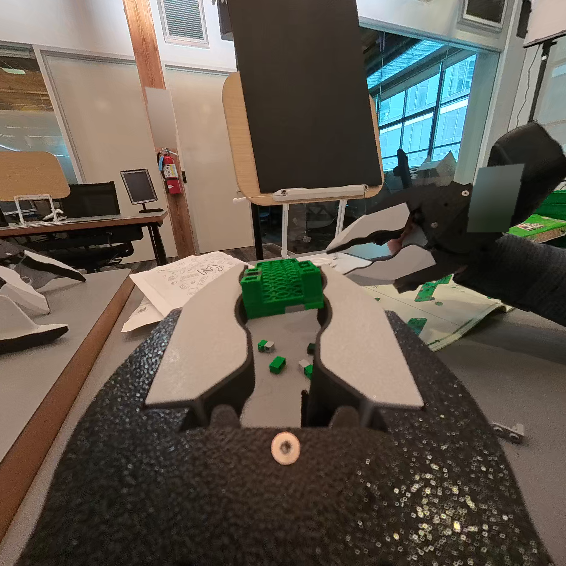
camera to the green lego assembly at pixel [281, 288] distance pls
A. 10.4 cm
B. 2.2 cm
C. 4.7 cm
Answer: A
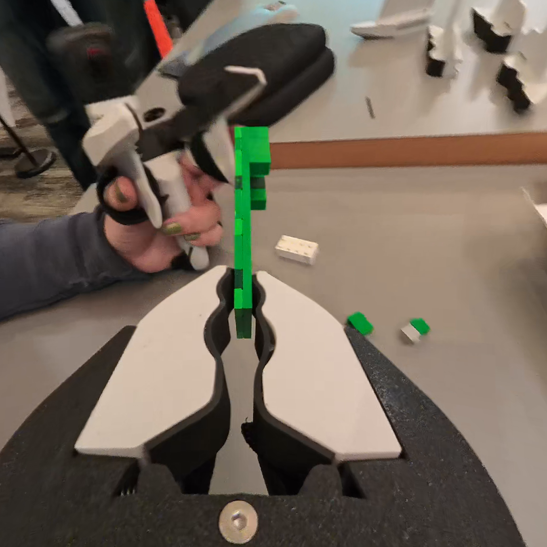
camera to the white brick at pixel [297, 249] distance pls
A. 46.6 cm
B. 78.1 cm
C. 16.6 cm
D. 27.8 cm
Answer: D
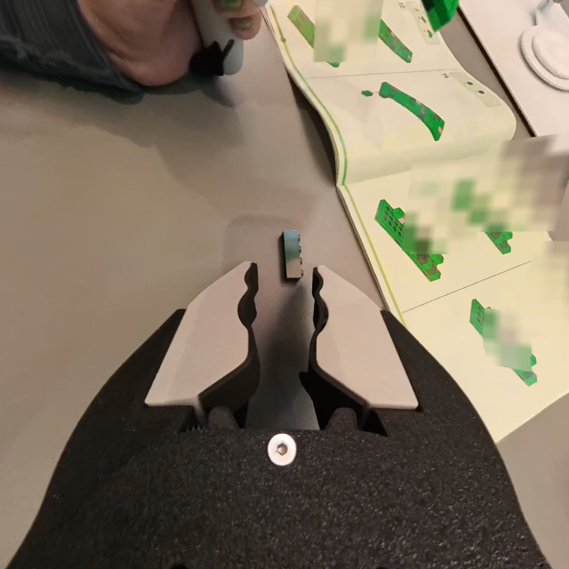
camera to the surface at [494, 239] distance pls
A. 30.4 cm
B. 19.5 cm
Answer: B
